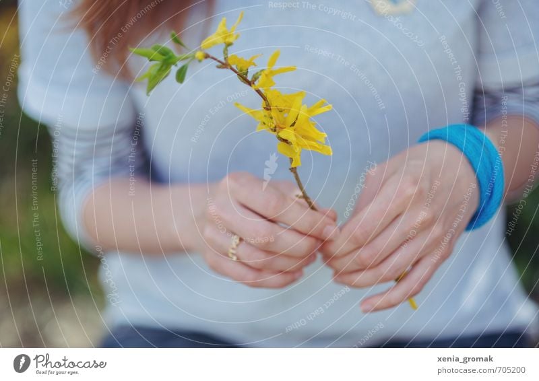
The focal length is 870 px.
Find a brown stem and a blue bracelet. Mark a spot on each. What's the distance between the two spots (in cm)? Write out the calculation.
Brown stem: pixel (269, 107), depth: about 55.1 cm
Blue bracelet: pixel (480, 165), depth: about 59.5 cm
Gap across the image: about 14.8 cm
Depth gap = 59.5 - 55.1 = 4.4 cm
Straight-line distance = sqrt(gap across the image^2 + depth gap^2) = sqrt(14.8^2 + 4.4^2) = 15.4 cm
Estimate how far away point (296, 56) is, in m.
0.608
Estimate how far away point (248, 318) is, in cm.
63.7
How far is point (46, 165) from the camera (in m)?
0.669
